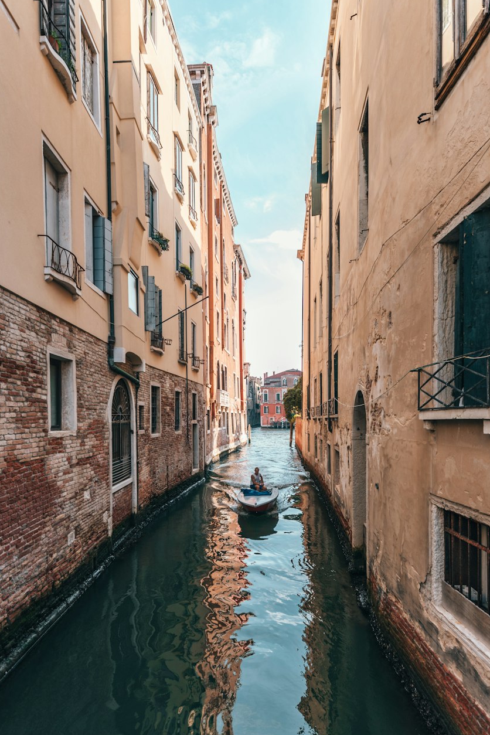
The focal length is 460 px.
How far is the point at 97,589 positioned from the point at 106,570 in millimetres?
833

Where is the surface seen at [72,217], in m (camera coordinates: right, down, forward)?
(-2.61, -2.26, 7.13)

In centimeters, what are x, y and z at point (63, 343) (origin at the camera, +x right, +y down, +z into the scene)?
(-259, -32, 660)

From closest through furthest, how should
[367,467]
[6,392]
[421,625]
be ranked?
[421,625]
[6,392]
[367,467]

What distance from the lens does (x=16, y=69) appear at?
5427mm

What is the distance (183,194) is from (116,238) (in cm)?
701

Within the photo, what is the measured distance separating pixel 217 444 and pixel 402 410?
20720mm

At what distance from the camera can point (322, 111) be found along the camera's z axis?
12861 millimetres

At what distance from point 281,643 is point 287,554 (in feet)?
11.6

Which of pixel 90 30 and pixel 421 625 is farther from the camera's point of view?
pixel 90 30

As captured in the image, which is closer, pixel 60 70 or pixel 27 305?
pixel 27 305

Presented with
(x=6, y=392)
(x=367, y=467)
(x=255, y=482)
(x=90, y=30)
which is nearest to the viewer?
(x=6, y=392)

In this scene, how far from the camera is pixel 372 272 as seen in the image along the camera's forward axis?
640 centimetres

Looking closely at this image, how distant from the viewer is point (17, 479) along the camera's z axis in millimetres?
5027

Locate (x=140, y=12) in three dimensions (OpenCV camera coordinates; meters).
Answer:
(-2.32, -7.86, 10.72)

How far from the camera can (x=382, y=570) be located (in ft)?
17.4

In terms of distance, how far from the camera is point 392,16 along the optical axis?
5478mm

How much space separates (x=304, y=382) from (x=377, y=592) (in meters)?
18.6

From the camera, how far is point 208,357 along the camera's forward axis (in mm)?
23164

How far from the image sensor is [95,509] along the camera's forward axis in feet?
24.8

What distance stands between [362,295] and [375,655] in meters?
5.01

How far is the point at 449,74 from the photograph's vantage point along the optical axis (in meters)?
3.78

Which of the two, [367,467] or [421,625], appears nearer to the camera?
[421,625]
